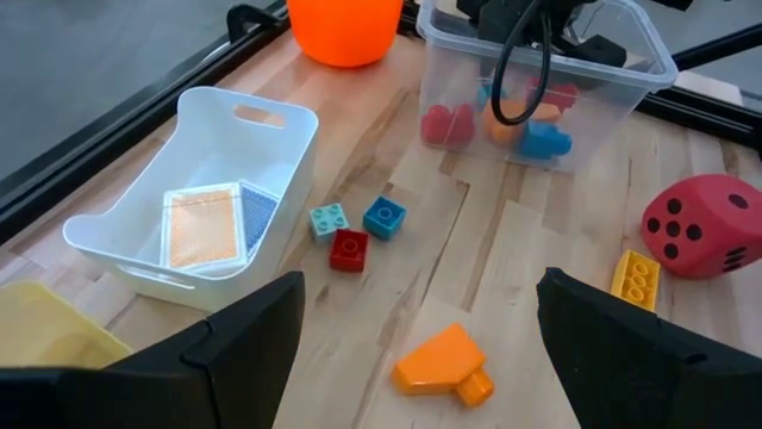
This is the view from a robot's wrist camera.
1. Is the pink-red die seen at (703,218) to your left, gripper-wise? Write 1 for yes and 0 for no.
0
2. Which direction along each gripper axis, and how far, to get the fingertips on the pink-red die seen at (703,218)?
right 11.6 inches; down 2.7 inches; forward 9.7 inches
